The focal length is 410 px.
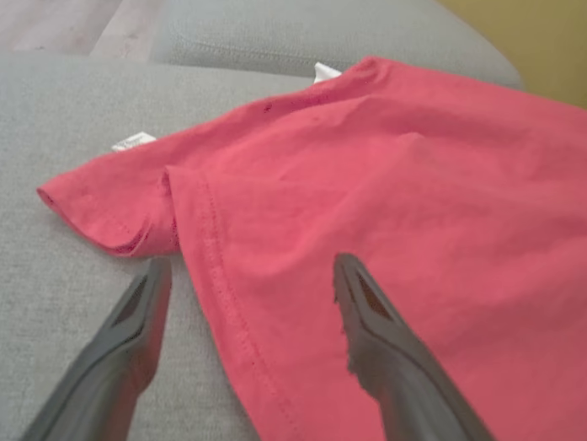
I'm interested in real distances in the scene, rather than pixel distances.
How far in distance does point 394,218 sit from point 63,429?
0.563ft

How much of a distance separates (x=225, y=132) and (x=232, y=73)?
14.1 cm

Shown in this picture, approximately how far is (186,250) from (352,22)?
540 millimetres

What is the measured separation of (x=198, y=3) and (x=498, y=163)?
49.4 cm

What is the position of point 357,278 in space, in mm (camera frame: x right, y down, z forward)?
(14, 13, 96)

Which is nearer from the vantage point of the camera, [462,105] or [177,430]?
[177,430]

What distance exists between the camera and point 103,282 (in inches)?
6.61

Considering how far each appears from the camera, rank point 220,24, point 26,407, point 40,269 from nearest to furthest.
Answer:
point 26,407
point 40,269
point 220,24

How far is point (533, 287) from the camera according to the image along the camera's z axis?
18.9 centimetres

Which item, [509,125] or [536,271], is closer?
[536,271]

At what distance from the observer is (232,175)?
21.1cm

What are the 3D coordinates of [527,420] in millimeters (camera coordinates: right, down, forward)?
(86, 74, 157)

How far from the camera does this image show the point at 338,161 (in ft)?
0.83

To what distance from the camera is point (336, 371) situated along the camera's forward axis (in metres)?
0.16

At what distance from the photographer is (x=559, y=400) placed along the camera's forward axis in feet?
0.54

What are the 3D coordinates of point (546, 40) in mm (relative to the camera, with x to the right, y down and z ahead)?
(391, -279, 677)

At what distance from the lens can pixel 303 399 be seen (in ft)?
0.48

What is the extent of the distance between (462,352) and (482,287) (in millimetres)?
33

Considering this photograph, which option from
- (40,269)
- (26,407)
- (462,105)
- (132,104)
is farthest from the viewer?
(462,105)

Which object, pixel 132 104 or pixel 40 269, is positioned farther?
pixel 132 104

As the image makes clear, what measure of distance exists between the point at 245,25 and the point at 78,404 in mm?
567

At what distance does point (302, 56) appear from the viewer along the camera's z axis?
0.55 metres

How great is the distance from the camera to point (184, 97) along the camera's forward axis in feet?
1.01
